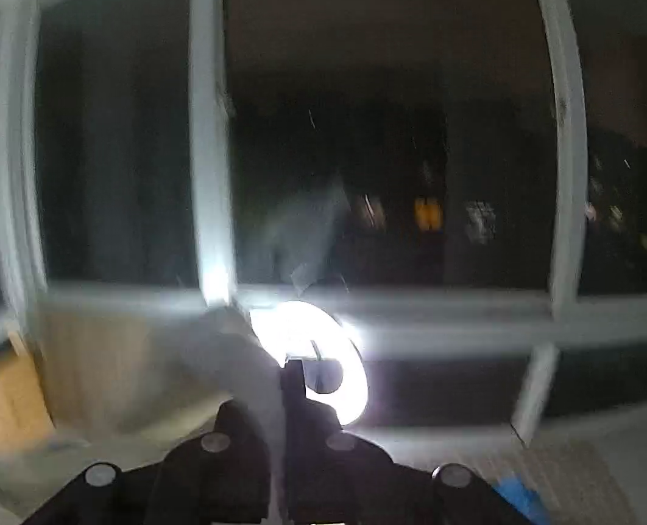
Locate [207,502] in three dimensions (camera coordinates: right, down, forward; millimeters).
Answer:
(-23, 50, 64)

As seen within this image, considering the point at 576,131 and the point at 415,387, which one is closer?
the point at 576,131

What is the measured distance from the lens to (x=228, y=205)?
91.1 centimetres

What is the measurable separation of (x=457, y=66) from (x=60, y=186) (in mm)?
1169

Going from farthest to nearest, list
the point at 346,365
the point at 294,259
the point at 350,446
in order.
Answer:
the point at 294,259 → the point at 346,365 → the point at 350,446

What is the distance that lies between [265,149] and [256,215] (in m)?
0.166

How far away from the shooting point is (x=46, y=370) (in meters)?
0.939

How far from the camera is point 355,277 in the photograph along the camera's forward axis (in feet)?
3.067

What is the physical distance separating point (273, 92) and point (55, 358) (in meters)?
1.018

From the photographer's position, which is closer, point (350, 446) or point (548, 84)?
point (350, 446)

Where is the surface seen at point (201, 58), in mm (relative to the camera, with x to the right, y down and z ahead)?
(-297, -527, 824)

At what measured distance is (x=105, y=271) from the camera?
0.961m

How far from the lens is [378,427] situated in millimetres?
1039

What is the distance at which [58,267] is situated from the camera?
0.972m

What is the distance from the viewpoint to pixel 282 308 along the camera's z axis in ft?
2.790

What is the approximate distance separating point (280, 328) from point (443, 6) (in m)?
0.911

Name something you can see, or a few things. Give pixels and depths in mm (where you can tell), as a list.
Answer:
- wooden panel [83, 345]: 922 mm
- checked floor mat [601, 479]

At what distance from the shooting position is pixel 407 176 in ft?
2.878
